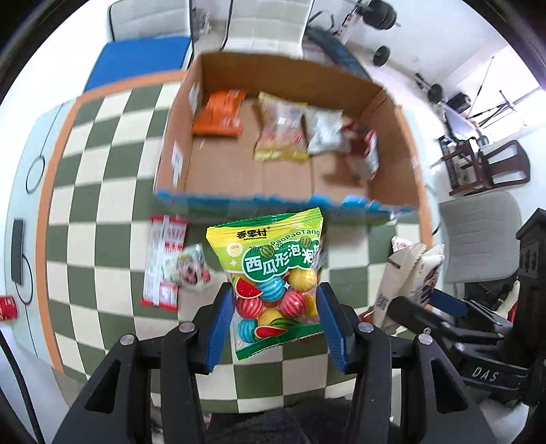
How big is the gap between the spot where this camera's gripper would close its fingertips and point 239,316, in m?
0.030

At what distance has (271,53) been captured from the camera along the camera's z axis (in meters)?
0.233

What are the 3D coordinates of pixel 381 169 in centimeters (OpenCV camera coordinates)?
(18.6, -10.6, 32.0)

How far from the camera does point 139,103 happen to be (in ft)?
0.964

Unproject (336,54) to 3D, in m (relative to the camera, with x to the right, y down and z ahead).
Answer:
(0.469, -1.312, 1.108)

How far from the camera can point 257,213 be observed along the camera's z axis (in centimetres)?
24.6

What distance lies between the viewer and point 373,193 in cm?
34.4

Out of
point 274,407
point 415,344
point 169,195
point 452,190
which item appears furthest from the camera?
point 452,190

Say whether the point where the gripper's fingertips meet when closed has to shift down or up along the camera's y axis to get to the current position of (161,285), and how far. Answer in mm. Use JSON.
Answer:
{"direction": "down", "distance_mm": 43}

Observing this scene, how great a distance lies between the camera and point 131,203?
0.890 feet

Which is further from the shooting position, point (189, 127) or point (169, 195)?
point (189, 127)

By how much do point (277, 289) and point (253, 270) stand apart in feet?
0.056

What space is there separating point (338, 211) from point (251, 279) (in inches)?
6.47

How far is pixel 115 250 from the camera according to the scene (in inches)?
10.08

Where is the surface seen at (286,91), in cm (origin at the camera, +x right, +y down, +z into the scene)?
(2.2, -24.5, 31.1)

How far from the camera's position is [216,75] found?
267mm

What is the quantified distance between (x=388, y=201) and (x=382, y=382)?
317mm

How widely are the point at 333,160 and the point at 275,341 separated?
0.309 m

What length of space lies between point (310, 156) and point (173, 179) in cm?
21.7

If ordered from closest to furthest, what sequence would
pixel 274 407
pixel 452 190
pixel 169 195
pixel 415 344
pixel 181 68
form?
pixel 415 344 < pixel 169 195 < pixel 274 407 < pixel 181 68 < pixel 452 190

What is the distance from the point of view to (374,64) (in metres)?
1.442

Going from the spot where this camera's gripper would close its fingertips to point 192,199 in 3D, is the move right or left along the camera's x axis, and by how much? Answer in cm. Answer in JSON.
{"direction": "left", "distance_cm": 7.9}

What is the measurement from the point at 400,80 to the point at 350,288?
7.846 feet

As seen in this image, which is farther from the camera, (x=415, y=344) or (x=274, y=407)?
(x=274, y=407)

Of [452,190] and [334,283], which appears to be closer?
[334,283]

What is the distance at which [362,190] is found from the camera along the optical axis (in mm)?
342

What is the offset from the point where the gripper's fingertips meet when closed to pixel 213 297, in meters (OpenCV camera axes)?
(-0.084, 0.060, 0.146)
